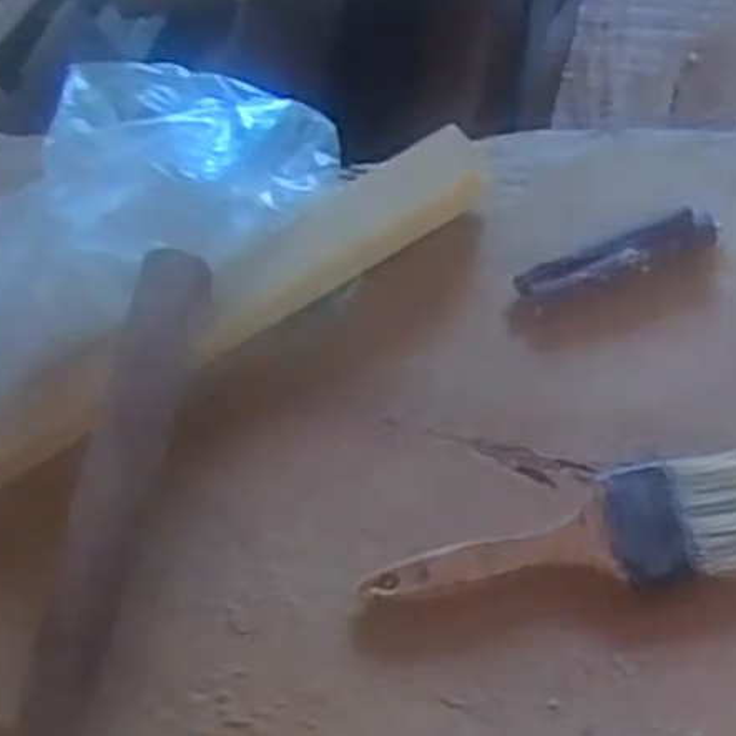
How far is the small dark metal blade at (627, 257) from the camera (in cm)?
60.2
